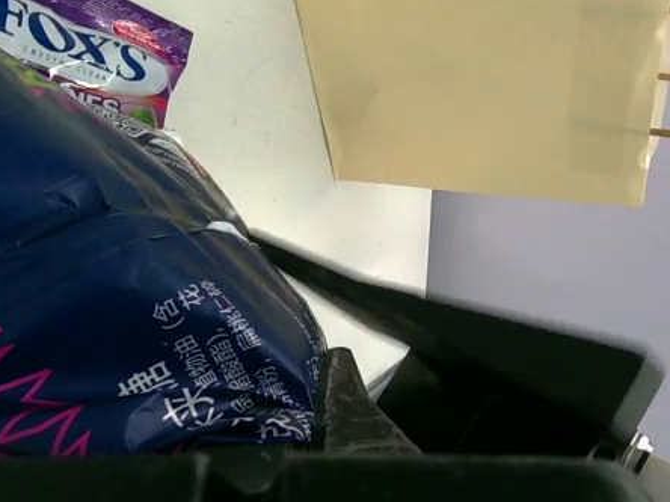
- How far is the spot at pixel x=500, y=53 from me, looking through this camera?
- It's about 16.6 in away.
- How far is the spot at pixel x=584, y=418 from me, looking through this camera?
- It's about 5.6 in away.
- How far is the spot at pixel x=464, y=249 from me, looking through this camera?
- It's about 33.5 in away.
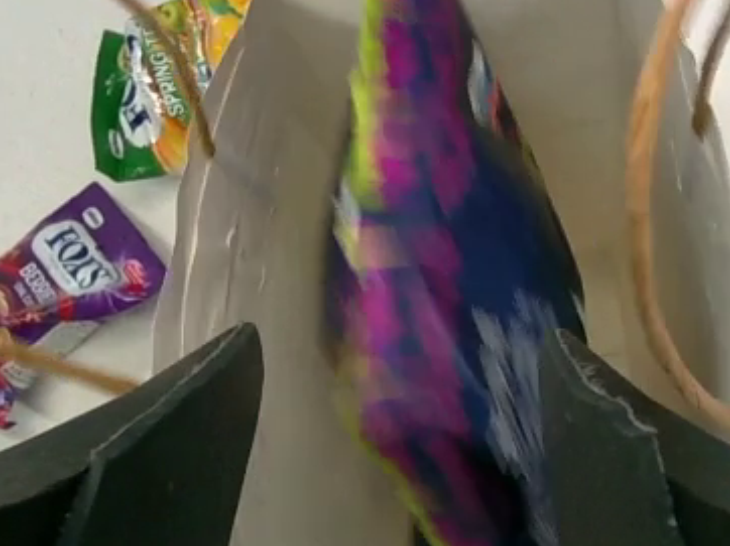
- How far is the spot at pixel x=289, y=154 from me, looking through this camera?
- It's about 9.4 in away.
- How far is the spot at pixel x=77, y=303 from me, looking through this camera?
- It's about 18.8 in away.
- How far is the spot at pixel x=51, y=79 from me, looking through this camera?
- It's about 24.7 in away.
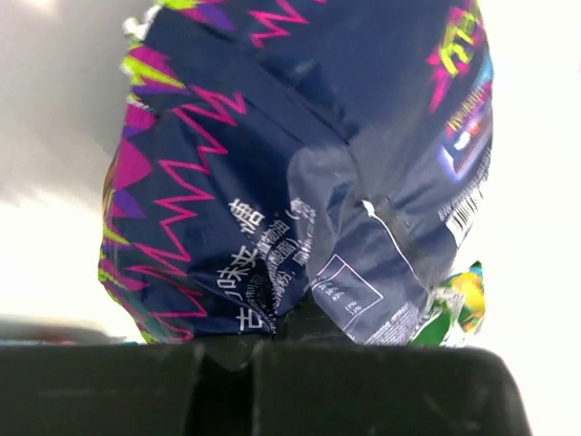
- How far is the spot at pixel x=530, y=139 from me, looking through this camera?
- It's about 14.4 in away.
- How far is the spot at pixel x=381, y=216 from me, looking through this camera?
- It's about 5.5 in away.
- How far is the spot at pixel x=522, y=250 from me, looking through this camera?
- It's about 23.0 in away.
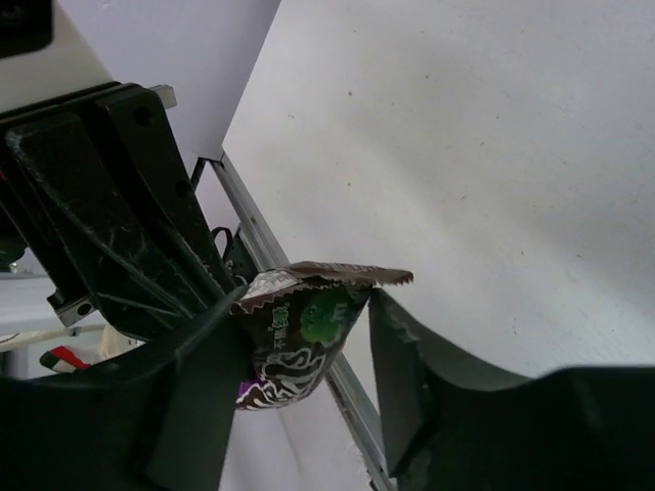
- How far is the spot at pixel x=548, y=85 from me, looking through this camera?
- It's about 11.2 in away.
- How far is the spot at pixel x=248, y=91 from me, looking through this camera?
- It's about 25.6 in away.
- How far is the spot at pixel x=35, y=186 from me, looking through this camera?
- It's about 5.8 in away.
